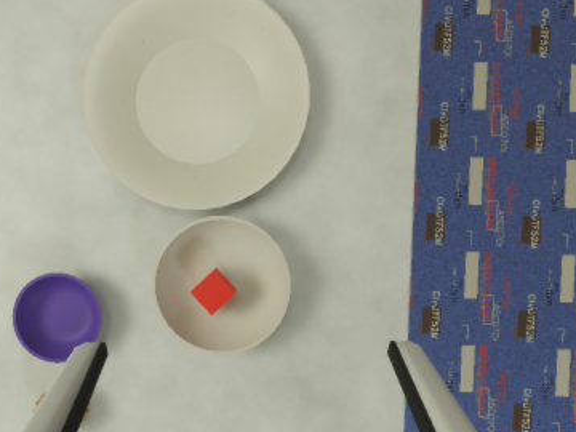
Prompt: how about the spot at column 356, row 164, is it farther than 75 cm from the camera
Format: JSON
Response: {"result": false}

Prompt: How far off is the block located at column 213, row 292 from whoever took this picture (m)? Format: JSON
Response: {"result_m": 0.303}

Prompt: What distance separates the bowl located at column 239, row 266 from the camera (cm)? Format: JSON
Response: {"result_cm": 33.2}

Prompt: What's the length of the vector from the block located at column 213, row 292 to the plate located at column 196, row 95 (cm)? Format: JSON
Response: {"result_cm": 17.1}

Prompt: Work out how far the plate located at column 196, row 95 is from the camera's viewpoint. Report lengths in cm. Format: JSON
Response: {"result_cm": 33.6}

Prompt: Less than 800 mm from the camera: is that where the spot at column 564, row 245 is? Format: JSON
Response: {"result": false}

